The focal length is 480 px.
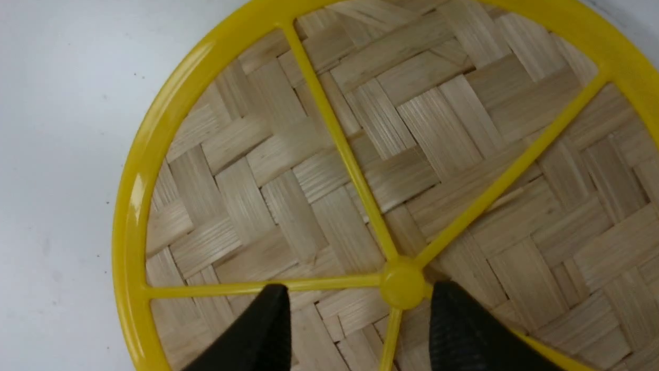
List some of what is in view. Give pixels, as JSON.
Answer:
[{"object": "lid", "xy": [432, 126]}]

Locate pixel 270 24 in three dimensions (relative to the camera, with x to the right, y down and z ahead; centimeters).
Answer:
(-2.1, -5.7, 17.0)

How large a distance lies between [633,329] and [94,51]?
218 mm

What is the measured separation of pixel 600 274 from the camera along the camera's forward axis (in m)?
0.164

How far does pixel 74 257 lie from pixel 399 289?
126 millimetres

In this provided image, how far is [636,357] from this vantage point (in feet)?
0.541

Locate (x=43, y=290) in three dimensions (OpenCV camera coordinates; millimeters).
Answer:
(-113, 42, 190)

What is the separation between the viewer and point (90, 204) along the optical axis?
18.6 cm

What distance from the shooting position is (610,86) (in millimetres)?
164

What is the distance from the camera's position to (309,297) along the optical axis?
0.172m

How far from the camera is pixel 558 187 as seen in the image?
0.164 metres

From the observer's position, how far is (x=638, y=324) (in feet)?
0.538

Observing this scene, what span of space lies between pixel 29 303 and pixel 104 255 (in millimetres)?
37

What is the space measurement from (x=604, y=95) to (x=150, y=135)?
16.0 cm

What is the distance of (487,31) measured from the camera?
0.166 m
